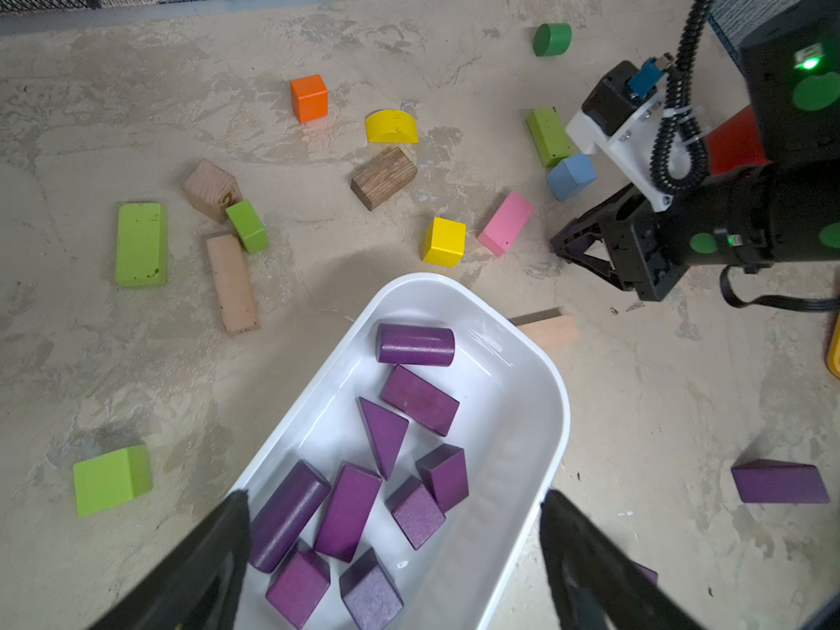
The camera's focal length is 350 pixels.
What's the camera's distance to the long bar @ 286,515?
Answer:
Around 0.225 metres
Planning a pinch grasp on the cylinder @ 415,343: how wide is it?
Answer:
Around 0.029 metres
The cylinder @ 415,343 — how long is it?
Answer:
Around 0.061 metres
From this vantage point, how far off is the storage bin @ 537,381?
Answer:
Around 0.263 metres
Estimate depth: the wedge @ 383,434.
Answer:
Around 0.250 metres
